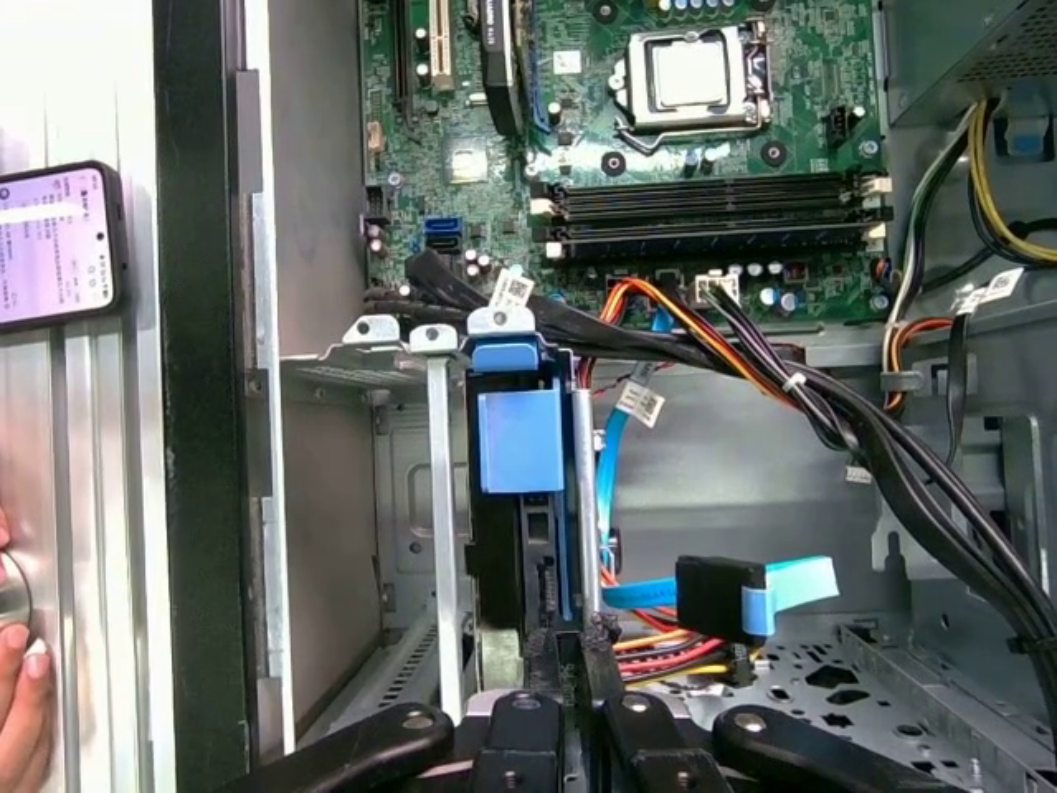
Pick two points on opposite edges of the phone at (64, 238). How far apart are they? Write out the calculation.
Physical size ≈ 8.0 cm
Edge pixels: (64, 166), (64, 321)
Apparent size = 321 - 166 = 155 px
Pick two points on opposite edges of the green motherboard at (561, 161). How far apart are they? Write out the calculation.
Physical size ≈ 24.3 cm
Edge pixels: (367, 161), (882, 161)
Apparent size = 882 - 367 = 515 px
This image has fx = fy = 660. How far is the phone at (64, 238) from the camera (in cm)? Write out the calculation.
Distance from the camera = focal length * physical size / apparent size = 660 * 8.0 / 155 = 34.1 cm
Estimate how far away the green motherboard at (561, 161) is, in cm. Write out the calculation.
Distance from the camera = focal length * physical size / apparent size = 660 * 24.3 / 515 = 31.1 cm
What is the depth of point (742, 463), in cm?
32.0
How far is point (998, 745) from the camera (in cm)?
19.1
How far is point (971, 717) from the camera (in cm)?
21.4
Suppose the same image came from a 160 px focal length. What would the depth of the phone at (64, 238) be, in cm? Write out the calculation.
Distance from the camera = focal length * physical size / apparent size = 160 * 8.0 / 155 = 8.3 cm
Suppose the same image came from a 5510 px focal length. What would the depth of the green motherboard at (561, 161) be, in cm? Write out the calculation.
Distance from the camera = focal length * physical size / apparent size = 5510 * 24.3 / 515 = 260.0 cm
